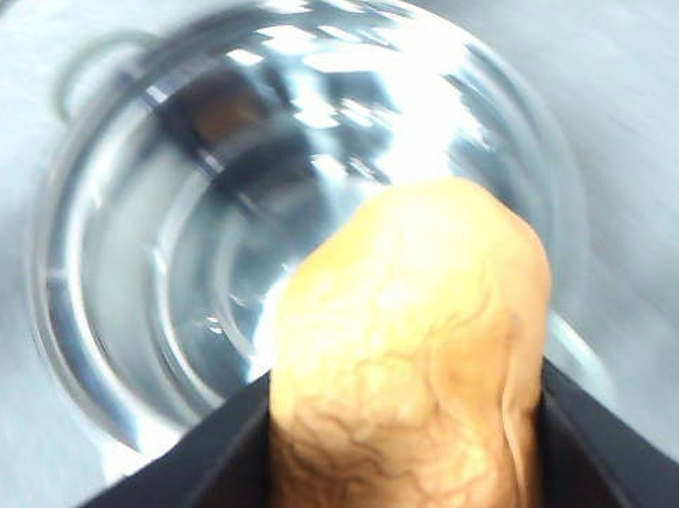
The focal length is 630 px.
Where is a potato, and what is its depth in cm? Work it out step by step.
Pixel: (410, 325)
Endpoints: (274, 370), (539, 375)
Size in the image = sqrt((539 - 274)^2 + (375 - 370)^2) = 265 px
Real size: about 4.2 cm
Distance = focal length * real size / size in the image = 630 * 4.2 / 265 = 10.0 cm
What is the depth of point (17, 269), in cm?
42.0
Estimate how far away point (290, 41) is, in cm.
32.4
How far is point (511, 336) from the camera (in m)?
0.095
